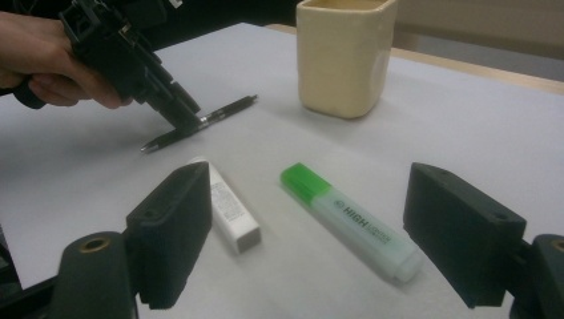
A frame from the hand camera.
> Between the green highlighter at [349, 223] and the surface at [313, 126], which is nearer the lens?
The green highlighter at [349, 223].
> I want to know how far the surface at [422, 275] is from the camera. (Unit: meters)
~0.180 meters.
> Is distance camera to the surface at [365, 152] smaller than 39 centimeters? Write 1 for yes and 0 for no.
1
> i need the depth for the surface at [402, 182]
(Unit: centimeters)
~24.2 centimeters.
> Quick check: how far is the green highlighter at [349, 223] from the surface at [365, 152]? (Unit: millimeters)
~100 millimeters.
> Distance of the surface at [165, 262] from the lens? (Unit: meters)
~0.066 meters.
